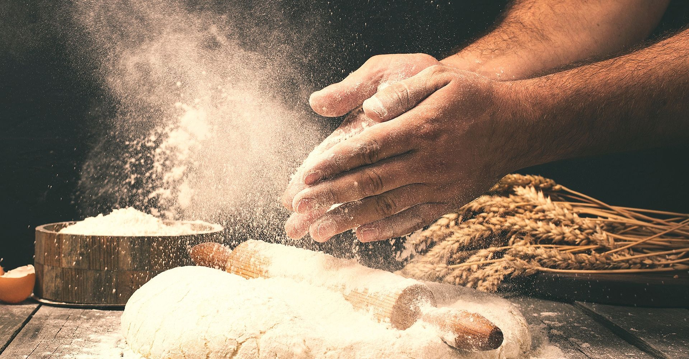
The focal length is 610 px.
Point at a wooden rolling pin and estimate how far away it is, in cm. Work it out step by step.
Location: (355, 289)
Opposite edges: (192, 248), (501, 336)
Size in the image = sqrt((501 - 192)**2 + (336 - 248)**2) = 321 px
Actual size ~ 25.2 cm
Distance from the camera = focal length * actual size / size in the image = 610 * 25.2 / 321 = 47.9 cm
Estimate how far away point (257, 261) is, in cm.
55.9
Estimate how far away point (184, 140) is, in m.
0.760
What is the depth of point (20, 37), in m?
0.738
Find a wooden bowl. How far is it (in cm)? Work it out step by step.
Location: (107, 263)
Opposite edges: (36, 274), (221, 241)
Size in the image = sqrt((221 - 36)**2 + (274 - 241)**2) = 188 px
Actual size ~ 18.1 cm
Distance from the camera = focal length * actual size / size in the image = 610 * 18.1 / 188 = 58.7 cm
